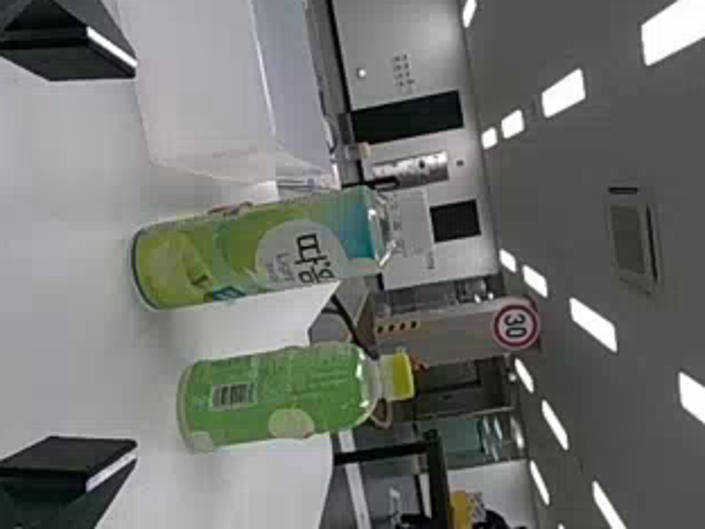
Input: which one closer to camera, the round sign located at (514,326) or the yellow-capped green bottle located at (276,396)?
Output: yellow-capped green bottle
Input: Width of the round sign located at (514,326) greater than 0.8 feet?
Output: Yes
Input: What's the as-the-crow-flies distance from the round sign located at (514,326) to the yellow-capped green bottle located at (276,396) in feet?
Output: 15.5
